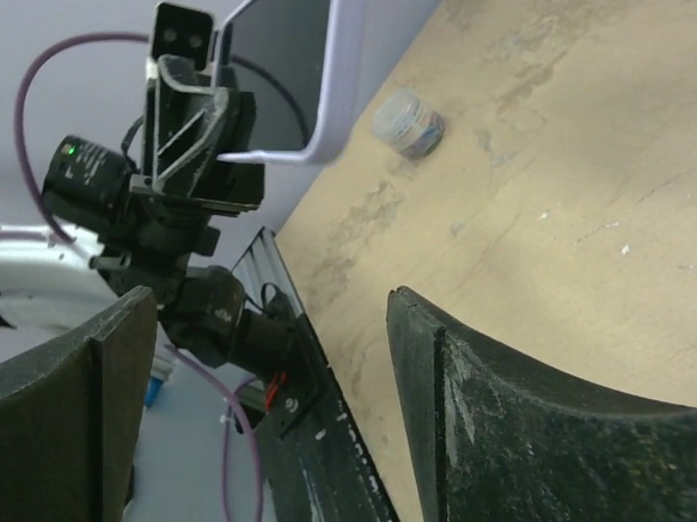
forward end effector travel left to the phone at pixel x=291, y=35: 9 cm
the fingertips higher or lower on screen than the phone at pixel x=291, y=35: lower
